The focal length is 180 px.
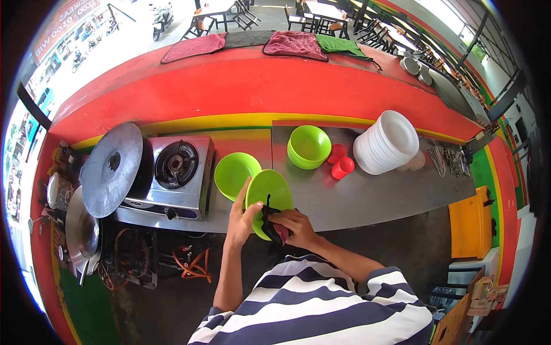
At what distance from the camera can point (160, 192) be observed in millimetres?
632

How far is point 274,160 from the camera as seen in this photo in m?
0.824

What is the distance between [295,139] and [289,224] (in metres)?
0.381

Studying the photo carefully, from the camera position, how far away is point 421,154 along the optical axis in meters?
0.777

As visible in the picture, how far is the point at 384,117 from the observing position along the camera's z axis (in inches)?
23.25

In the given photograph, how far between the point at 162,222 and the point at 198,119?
538mm

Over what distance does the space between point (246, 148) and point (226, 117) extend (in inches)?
7.48

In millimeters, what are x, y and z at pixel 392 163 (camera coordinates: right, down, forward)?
(513, -39, 631)

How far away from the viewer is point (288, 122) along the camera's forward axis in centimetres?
80.7

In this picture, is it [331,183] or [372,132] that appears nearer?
[372,132]

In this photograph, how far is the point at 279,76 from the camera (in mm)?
578

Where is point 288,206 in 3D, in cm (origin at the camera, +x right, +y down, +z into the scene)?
(4.1, 9.2, 48.6)

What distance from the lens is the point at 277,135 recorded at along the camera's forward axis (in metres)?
0.847

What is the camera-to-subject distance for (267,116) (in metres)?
0.785

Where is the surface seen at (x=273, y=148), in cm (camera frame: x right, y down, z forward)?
(-0.3, -11.5, 84.0)

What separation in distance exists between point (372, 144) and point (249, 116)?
1.868 ft

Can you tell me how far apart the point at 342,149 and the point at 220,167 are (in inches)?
20.74

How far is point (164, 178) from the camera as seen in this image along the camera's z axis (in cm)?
64.9

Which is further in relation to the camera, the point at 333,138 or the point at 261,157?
the point at 333,138

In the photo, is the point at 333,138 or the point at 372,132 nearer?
the point at 372,132

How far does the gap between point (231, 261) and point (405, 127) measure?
0.811 m
